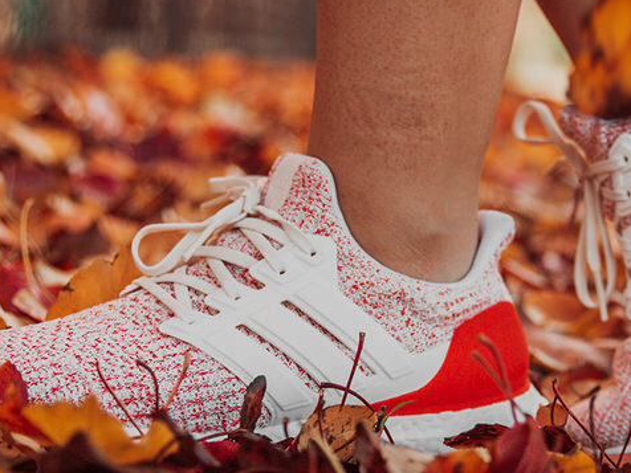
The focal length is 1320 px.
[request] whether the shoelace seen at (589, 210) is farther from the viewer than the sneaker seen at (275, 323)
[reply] Yes
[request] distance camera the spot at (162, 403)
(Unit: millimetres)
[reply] 515
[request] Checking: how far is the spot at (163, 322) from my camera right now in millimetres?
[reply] 534
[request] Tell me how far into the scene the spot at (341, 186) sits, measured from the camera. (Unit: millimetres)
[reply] 548
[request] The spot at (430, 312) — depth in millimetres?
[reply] 551
